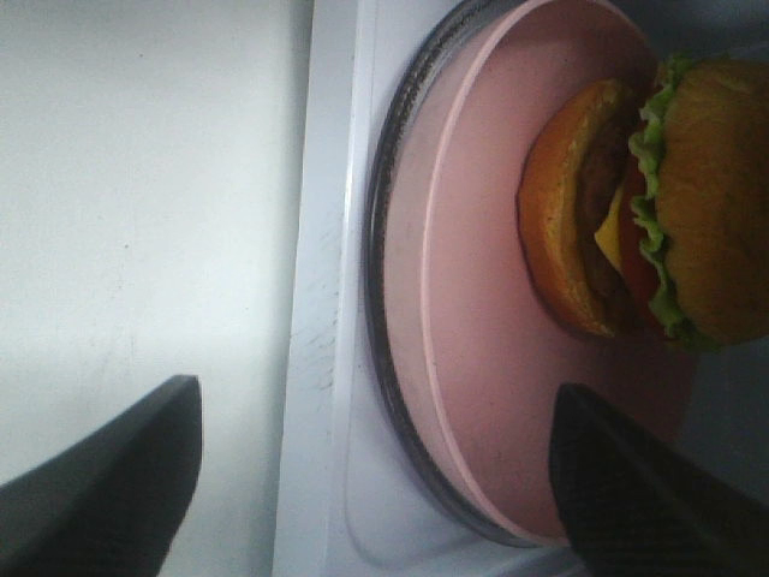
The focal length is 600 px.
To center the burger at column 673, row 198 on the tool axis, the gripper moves 9.4 cm to the right and 2.3 cm up.
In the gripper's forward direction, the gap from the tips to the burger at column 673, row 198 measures 8.6 cm.
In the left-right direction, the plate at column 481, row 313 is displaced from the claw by 4.0 cm to the right.
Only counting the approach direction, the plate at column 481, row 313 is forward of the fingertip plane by 10.9 cm.
